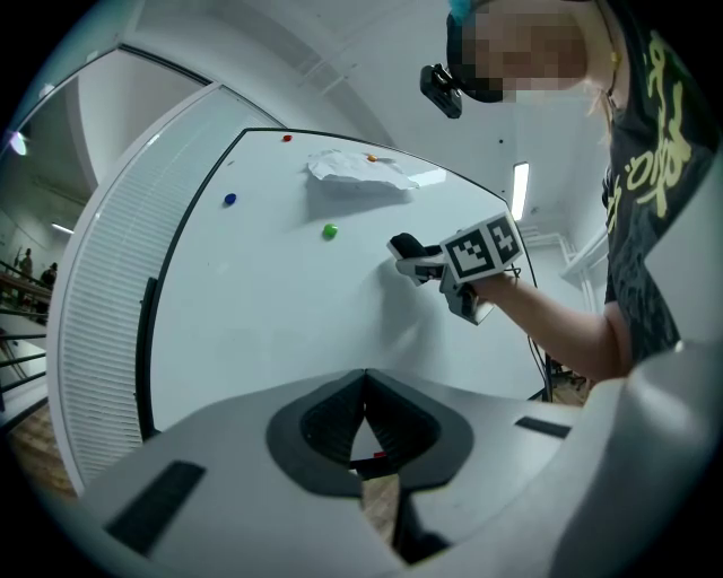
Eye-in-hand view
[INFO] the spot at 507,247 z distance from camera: 6 inches
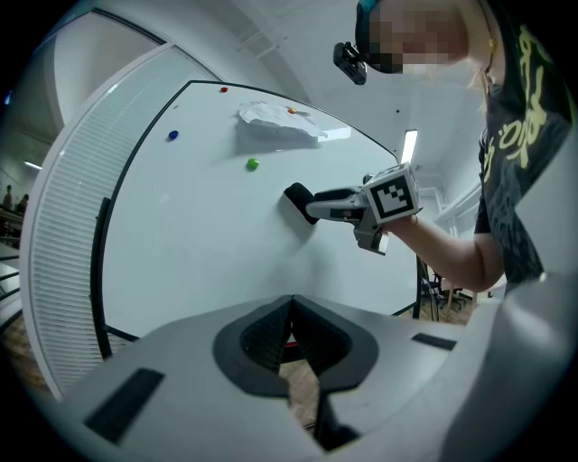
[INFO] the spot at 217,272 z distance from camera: 9 inches
